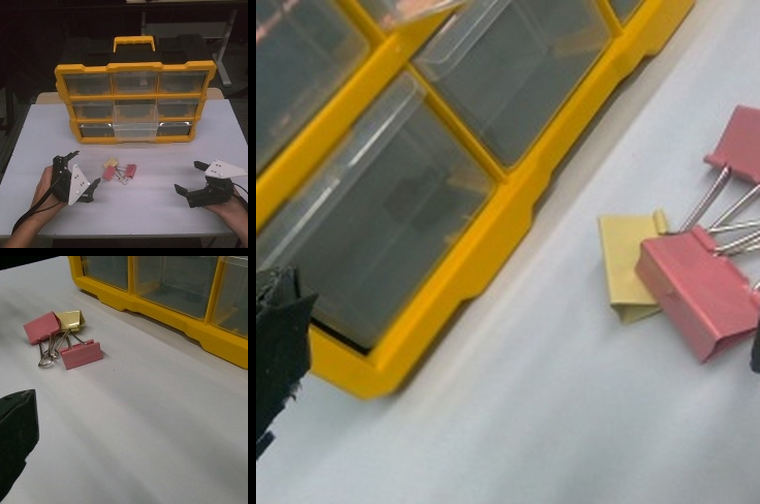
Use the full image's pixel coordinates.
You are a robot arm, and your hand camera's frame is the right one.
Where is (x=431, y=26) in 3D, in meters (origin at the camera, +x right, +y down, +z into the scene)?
(-0.035, -0.104, 0.208)

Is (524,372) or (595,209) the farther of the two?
(595,209)

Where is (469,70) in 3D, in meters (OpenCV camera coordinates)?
(-0.020, -0.092, 0.230)

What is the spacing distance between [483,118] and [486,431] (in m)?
0.15

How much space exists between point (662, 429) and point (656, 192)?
11.3cm

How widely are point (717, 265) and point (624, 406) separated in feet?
0.20

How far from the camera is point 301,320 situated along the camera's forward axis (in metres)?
0.09

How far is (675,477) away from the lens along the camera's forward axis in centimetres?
14.4

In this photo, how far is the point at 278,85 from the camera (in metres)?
0.18

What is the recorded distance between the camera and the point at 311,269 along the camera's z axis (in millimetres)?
205

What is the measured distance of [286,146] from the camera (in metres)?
0.19

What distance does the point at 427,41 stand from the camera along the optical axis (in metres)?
0.21

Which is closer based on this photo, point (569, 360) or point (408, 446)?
point (569, 360)

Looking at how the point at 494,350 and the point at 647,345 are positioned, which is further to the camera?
the point at 494,350

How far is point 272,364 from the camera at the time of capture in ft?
0.25

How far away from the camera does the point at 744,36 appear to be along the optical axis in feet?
0.83

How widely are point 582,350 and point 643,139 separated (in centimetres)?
12.5
